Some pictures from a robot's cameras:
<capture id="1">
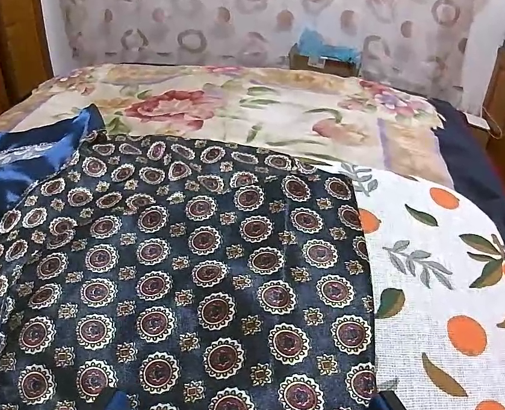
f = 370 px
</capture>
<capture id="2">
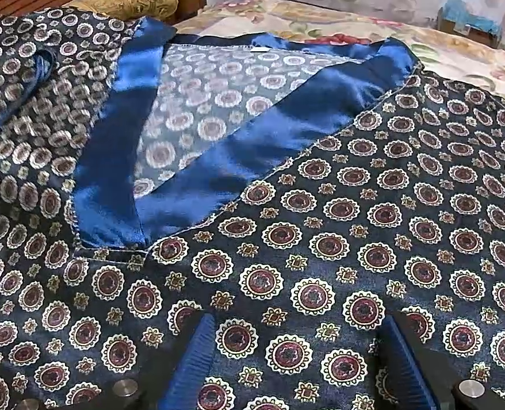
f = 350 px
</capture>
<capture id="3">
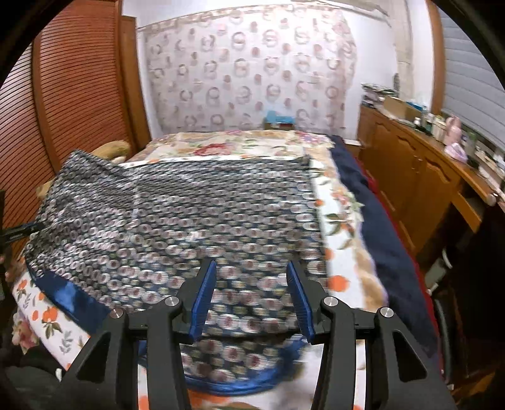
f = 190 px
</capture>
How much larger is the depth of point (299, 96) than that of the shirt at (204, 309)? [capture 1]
Behind the shirt at (204, 309), at a greater camera distance, sits point (299, 96), by 87.3cm.

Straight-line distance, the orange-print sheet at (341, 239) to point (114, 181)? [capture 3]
The direct distance between the orange-print sheet at (341, 239) and point (114, 181) works out to 42.8cm.

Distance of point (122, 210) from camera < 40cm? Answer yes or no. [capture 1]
yes

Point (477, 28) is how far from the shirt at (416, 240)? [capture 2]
The direct distance between the shirt at (416, 240) and point (477, 28) works out to 169.1cm.

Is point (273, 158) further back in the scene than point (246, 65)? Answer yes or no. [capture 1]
no

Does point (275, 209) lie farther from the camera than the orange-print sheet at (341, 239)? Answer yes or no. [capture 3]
yes

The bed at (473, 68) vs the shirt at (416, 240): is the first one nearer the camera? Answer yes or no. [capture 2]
no

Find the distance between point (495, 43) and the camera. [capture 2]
From the lens, point (495, 43) is about 122.0cm away.

